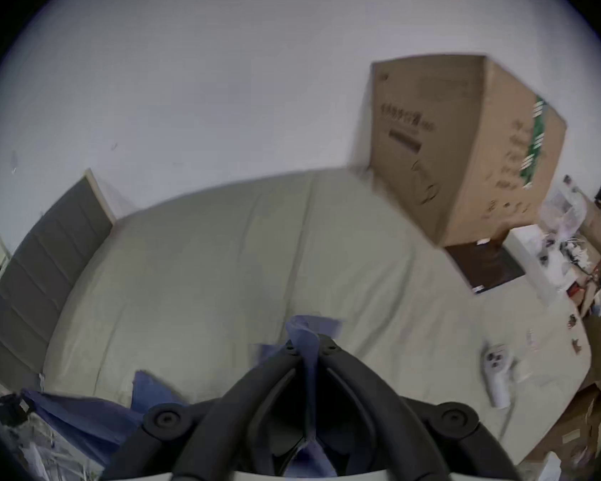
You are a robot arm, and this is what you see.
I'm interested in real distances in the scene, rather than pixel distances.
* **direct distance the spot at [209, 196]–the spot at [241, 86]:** 19.8 inches
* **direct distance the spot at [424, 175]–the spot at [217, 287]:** 25.2 inches
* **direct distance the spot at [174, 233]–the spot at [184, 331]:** 17.2 inches
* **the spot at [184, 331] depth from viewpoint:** 14.8 inches
